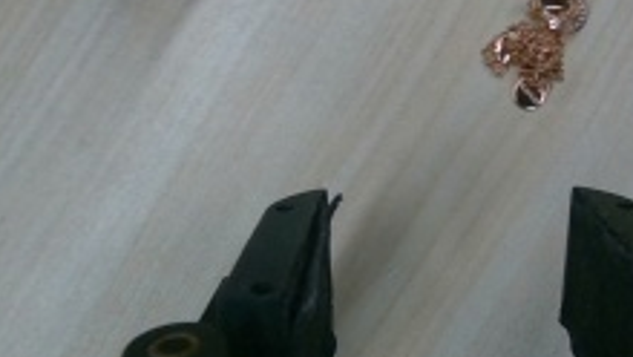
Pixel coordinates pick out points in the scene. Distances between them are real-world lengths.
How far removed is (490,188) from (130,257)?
7.9 cm

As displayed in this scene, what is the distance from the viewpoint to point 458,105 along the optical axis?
5.36 inches

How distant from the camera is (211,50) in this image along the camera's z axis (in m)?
0.139

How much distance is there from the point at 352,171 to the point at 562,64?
0.175 feet

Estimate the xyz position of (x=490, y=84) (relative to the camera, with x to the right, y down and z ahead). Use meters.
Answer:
(0.039, -0.021, 0.136)

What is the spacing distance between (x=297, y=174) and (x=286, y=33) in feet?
0.101

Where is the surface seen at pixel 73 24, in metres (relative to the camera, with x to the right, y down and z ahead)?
(-0.051, -0.032, 0.140)

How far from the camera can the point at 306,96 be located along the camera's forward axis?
0.452ft

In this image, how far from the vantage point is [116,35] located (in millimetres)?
140

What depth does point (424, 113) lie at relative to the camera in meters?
0.136

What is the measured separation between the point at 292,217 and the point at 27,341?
7.7 cm

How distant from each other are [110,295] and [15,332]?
21 mm

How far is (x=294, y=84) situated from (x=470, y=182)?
0.144ft

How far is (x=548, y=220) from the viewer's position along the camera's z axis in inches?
5.29

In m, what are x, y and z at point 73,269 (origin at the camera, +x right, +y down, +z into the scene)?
(-0.050, 0.019, 0.138)

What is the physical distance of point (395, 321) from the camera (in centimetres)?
13.5

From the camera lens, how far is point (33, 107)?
0.459 feet

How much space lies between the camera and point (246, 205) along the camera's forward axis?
5.40 inches
